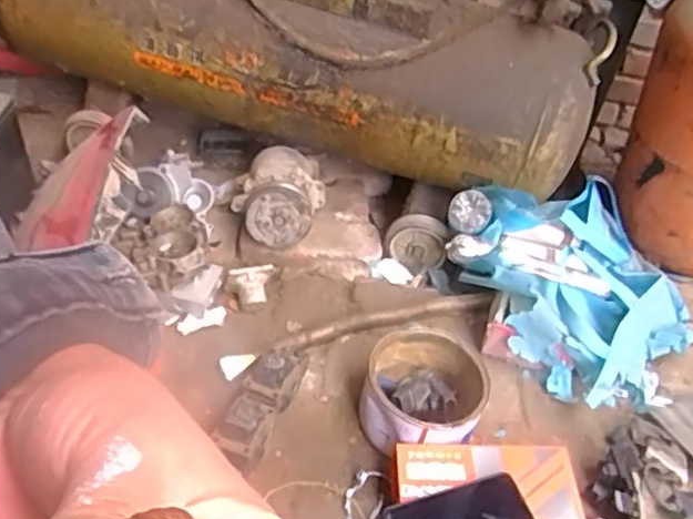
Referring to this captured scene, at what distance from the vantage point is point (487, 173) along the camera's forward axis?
39.79 inches

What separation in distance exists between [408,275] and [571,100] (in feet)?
1.21

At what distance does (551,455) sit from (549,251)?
0.39 m

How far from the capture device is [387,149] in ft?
3.39

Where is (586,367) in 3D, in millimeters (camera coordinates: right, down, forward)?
(336, 152, 947)

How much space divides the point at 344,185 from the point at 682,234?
58.3 centimetres

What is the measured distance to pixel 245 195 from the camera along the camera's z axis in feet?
3.50

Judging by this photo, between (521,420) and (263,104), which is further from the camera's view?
(263,104)

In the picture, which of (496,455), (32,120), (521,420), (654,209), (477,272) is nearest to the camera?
(496,455)

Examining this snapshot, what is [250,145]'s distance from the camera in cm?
123.3

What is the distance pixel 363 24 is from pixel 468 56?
156mm

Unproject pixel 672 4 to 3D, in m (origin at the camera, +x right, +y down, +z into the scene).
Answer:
(0.505, -0.394, 1.030)

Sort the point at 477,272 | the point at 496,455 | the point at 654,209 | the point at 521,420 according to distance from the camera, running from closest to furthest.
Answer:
the point at 496,455
the point at 521,420
the point at 477,272
the point at 654,209

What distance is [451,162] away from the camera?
102.2cm

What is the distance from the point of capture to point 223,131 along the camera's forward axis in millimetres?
1235

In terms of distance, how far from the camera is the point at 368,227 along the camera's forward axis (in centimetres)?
115.6

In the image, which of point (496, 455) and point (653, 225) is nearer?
point (496, 455)

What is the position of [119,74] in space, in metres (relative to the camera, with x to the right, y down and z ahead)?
(-0.353, -0.288, 1.070)

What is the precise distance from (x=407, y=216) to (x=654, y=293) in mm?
396

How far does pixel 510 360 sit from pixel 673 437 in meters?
0.23

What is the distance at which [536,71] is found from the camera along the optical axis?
96.4 centimetres

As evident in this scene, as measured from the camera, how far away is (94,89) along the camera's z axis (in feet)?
3.73

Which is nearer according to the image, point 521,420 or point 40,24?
point 521,420
